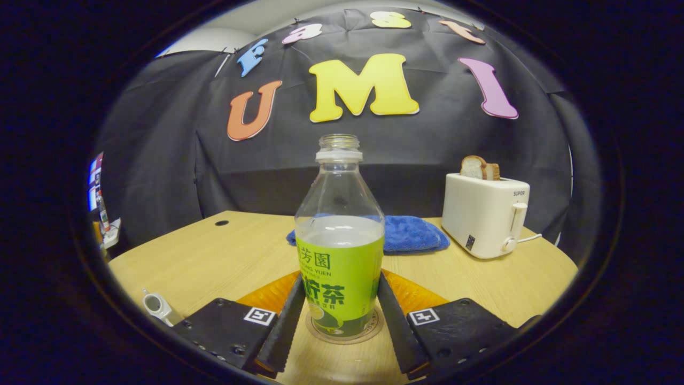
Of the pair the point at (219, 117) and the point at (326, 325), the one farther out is the point at (219, 117).
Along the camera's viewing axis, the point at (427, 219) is 47.5 centimetres out.
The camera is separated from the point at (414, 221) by 41.0 centimetres.
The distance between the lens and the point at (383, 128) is 47.4 centimetres.
